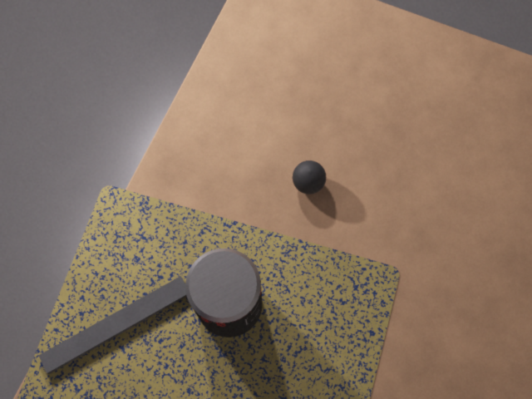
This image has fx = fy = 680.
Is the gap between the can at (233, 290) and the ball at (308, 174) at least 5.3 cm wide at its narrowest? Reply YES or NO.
YES.
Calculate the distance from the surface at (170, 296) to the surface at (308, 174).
20.7 cm.
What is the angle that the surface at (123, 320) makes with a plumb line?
90 degrees.
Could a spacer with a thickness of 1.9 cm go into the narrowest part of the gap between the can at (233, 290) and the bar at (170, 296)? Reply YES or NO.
NO.
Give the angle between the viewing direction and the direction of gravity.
19 degrees.
